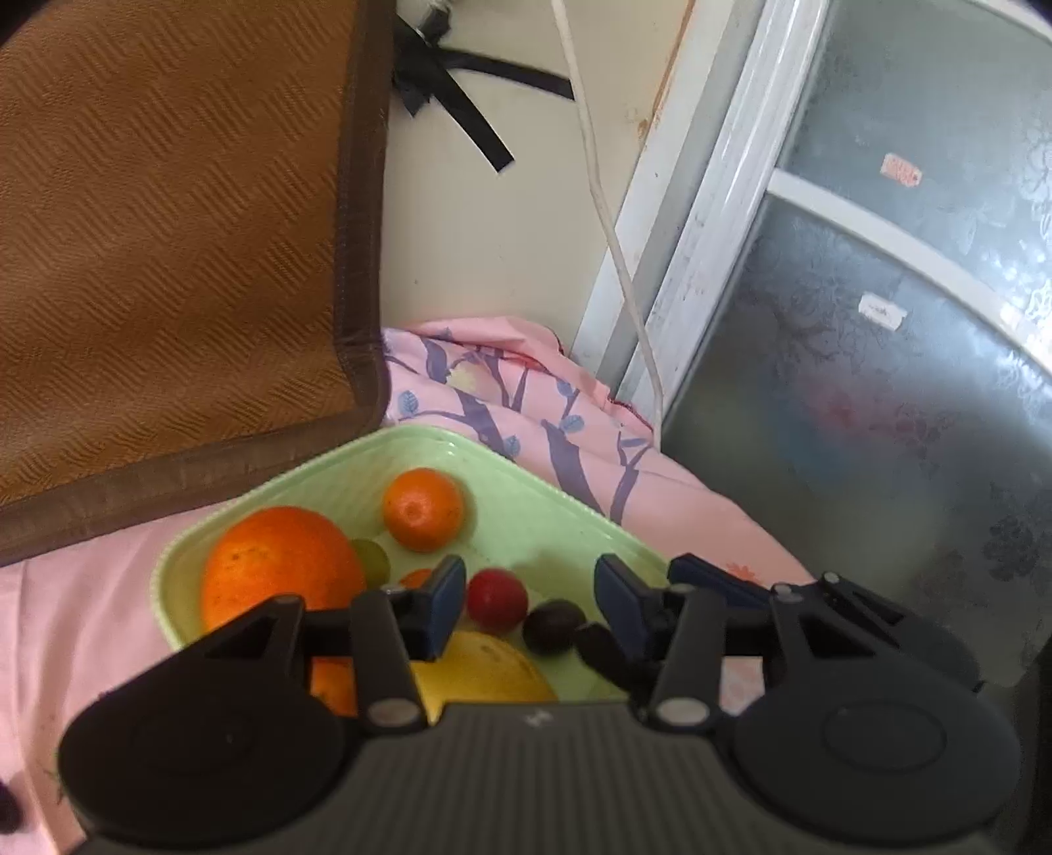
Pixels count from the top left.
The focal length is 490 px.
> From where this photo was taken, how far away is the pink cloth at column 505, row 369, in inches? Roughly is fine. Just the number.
17
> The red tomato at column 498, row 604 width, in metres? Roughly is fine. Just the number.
0.03
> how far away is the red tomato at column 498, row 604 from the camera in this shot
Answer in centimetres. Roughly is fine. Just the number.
20
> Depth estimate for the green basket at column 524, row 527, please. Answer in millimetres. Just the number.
245
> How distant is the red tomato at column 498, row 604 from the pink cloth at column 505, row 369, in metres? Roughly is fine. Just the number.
0.26
